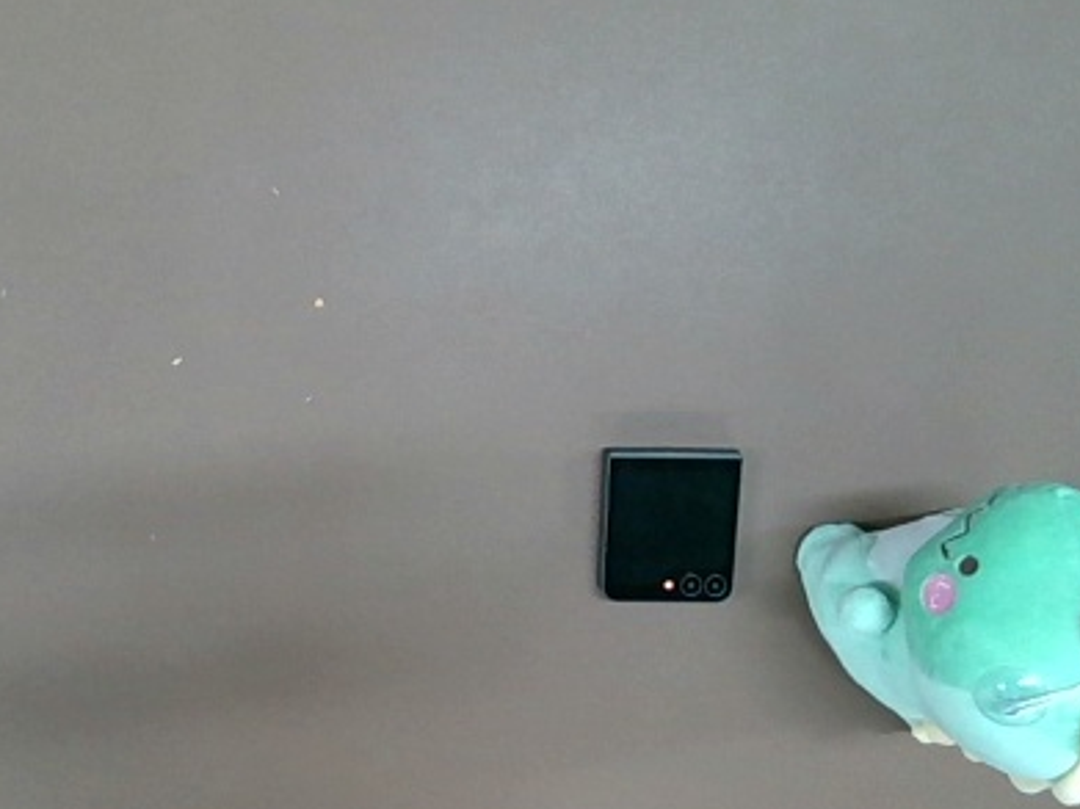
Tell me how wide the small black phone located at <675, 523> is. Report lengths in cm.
7.3 cm
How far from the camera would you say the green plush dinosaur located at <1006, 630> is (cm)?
42.4 cm
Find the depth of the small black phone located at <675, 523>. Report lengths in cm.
57.6 cm
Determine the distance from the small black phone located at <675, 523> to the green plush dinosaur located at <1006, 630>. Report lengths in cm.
18.6 cm
